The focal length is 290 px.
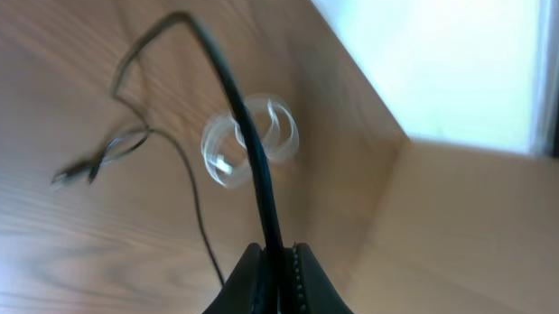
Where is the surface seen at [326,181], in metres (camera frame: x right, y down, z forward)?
(0.122, 0.065, 0.764)

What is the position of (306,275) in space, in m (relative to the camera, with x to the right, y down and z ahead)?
(0.007, 0.029, 0.071)

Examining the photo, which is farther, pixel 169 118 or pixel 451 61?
pixel 451 61

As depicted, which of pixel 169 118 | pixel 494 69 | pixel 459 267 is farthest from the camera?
pixel 459 267

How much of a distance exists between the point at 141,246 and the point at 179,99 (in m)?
0.227

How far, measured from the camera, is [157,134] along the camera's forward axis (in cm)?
40.5

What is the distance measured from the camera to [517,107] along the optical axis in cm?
66.4

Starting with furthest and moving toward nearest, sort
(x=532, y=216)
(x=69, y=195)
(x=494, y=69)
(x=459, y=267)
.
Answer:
(x=459, y=267) → (x=532, y=216) → (x=494, y=69) → (x=69, y=195)

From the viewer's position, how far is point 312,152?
0.682 m

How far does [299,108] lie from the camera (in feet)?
1.982

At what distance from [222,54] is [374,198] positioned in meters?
0.760

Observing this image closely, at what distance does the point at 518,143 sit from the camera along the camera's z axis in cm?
77.3

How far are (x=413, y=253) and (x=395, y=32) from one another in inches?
24.96

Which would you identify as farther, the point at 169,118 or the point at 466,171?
the point at 466,171

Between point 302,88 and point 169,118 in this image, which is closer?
point 169,118

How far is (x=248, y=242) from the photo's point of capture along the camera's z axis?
0.611 metres

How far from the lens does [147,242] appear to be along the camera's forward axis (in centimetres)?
44.2

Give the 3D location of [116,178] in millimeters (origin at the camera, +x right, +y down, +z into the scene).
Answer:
(-214, 28, 381)

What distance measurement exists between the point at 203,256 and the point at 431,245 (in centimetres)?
67.4

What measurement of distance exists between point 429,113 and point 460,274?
1.484 feet

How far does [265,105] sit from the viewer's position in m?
0.534

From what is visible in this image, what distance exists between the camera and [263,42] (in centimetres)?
49.0

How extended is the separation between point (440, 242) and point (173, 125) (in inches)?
31.72
